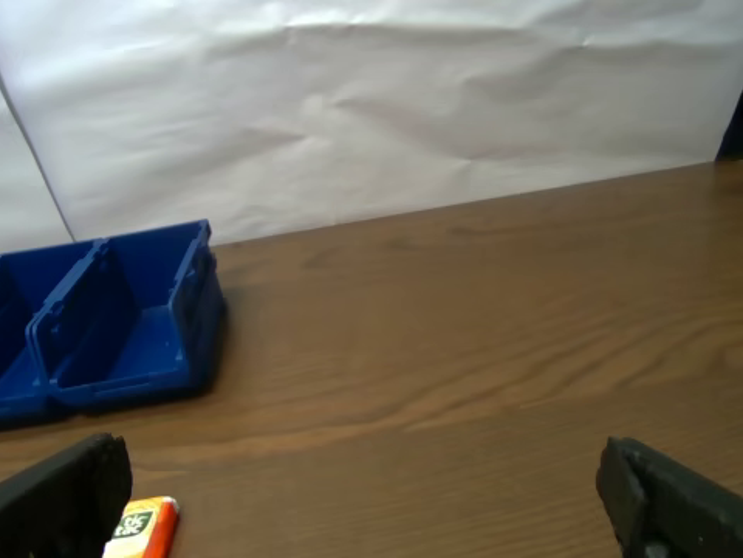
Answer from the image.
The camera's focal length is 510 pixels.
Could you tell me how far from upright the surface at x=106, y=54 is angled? 3°
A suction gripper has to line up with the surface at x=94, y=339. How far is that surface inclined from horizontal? 86°
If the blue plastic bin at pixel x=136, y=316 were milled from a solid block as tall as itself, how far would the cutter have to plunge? 7.7 cm
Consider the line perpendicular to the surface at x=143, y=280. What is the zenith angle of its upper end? 85°
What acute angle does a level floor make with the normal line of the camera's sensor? 30°
